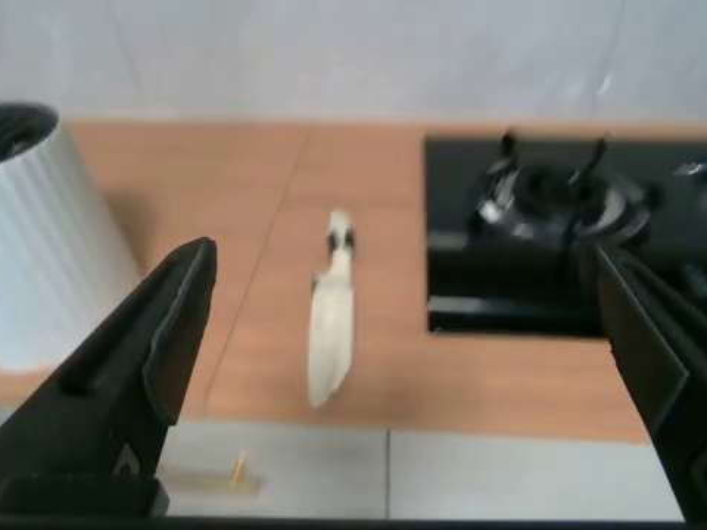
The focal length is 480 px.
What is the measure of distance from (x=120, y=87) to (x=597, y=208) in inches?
33.43

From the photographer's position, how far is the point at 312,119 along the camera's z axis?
887 millimetres

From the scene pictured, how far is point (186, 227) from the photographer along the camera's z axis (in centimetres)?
64.1

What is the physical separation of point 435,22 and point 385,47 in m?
0.089

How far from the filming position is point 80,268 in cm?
42.7

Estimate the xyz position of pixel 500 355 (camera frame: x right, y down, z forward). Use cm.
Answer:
(14.7, 9.0, 47.6)

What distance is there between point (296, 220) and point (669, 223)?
482 millimetres

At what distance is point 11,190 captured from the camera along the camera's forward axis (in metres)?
0.358

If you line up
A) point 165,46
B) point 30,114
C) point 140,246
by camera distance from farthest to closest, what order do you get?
point 165,46, point 140,246, point 30,114

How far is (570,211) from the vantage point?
23.74 inches

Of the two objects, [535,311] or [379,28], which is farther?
[379,28]

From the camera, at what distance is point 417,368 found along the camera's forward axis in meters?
0.469

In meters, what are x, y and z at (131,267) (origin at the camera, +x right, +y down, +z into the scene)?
(-0.232, 0.002, 0.510)

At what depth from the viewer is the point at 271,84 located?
2.833ft

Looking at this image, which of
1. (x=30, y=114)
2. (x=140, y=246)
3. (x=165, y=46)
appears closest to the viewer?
(x=30, y=114)

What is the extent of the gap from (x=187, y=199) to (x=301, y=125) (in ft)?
0.842

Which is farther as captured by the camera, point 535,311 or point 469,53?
point 469,53

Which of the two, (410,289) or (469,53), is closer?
(410,289)

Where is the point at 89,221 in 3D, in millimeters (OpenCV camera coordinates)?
(-233, -38, 429)

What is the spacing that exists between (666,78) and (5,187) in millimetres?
924

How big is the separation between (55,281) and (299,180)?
376mm

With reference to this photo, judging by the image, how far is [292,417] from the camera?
437 mm

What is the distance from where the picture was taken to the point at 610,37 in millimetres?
749
